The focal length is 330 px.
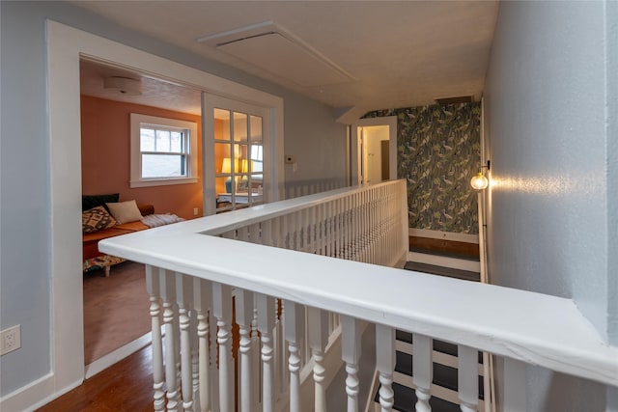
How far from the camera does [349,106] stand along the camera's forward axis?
194 inches

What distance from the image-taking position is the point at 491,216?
118 inches

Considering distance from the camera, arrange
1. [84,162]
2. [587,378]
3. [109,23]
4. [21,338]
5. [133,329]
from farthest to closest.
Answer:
[84,162] → [133,329] → [109,23] → [21,338] → [587,378]

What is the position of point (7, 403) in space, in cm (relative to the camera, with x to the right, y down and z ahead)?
(-150, 98, 162)

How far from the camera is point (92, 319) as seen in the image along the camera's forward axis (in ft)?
8.76

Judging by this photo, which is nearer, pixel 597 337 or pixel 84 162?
pixel 597 337

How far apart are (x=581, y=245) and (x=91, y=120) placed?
5452 mm

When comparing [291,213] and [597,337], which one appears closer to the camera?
[597,337]

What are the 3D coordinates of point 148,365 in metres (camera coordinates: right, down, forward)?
(-1.03, 1.02, 2.10)

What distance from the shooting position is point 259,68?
3.05 m

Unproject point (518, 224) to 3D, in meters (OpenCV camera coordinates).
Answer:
(0.81, 0.07, 1.26)

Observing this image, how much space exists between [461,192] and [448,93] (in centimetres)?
171

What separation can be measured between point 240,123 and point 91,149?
2699 mm

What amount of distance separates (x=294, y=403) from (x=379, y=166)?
302 inches

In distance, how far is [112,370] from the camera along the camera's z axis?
204 cm

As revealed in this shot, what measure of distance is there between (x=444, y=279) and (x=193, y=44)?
2.57m

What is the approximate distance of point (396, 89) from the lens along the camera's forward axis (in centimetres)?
396

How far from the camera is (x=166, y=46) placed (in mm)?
2428

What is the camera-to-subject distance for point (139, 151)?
17.0ft

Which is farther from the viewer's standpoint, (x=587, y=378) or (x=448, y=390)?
(x=448, y=390)

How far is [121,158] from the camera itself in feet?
16.3

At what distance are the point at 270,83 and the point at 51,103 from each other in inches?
84.7

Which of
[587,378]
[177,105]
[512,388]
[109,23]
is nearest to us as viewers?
[587,378]
